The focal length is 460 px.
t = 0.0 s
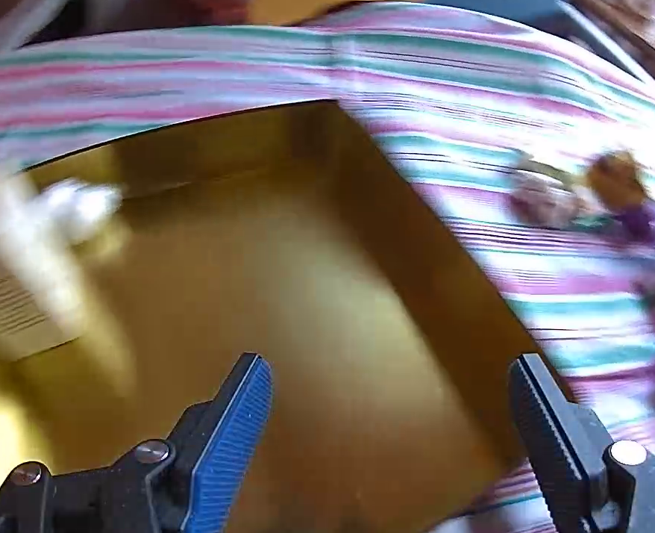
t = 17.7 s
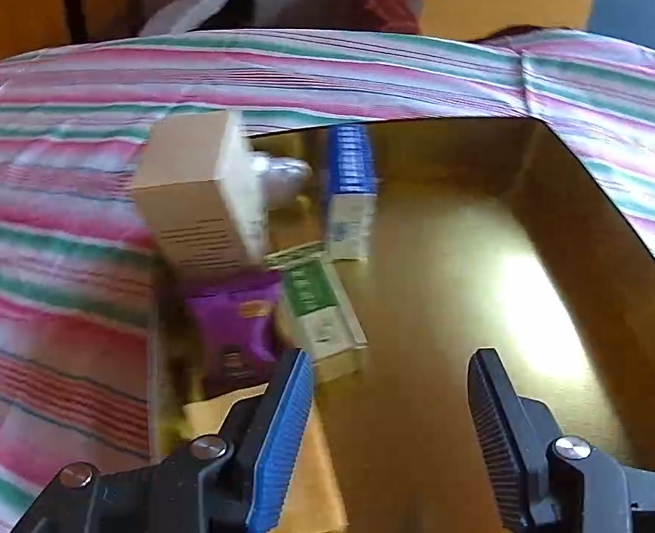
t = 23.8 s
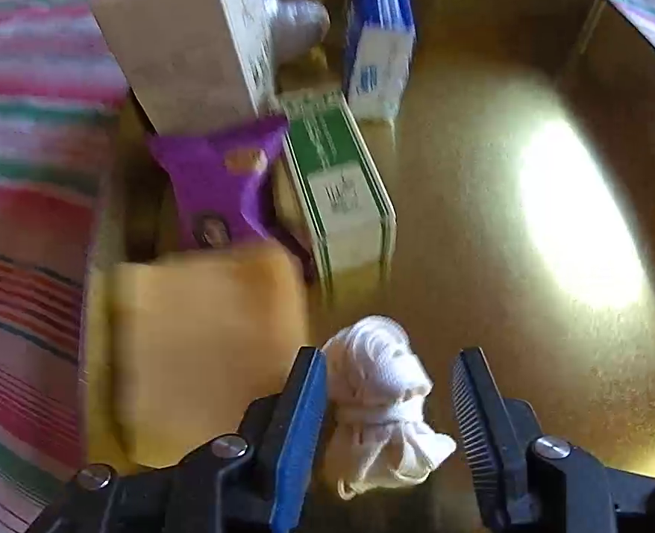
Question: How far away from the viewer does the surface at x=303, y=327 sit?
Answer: 14.0 centimeters

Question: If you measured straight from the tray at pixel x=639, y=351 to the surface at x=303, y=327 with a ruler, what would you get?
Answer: 14.4 centimeters

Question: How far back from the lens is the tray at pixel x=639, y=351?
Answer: 16.2 centimeters

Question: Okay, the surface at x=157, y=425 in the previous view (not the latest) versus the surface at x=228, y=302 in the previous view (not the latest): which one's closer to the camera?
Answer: the surface at x=157, y=425 in the previous view (not the latest)

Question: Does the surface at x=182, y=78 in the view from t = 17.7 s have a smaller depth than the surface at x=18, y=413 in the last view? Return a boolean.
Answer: false

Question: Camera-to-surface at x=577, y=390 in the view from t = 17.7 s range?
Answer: 22.9 centimeters

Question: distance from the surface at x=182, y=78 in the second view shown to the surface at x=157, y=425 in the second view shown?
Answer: 39.7 centimeters

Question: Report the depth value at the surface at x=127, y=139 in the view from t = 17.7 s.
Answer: 38.6 centimeters

